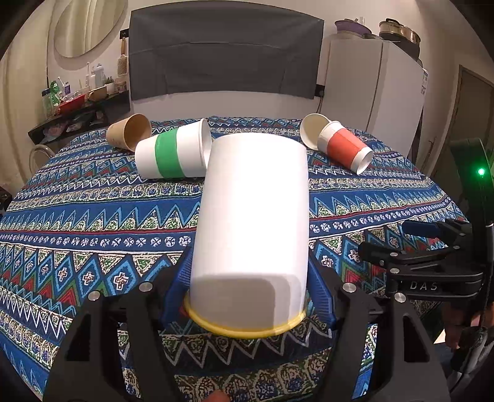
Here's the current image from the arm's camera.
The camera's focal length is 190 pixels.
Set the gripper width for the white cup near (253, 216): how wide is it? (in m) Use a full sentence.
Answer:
The white cup near (253, 216) measures 0.059 metres across.
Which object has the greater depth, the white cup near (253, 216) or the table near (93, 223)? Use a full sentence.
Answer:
Of the white cup near (253, 216) and the table near (93, 223), the one sitting further away is the table.
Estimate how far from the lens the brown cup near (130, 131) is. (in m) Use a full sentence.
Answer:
Measured from the camera, the brown cup near (130, 131) is 0.300 metres away.
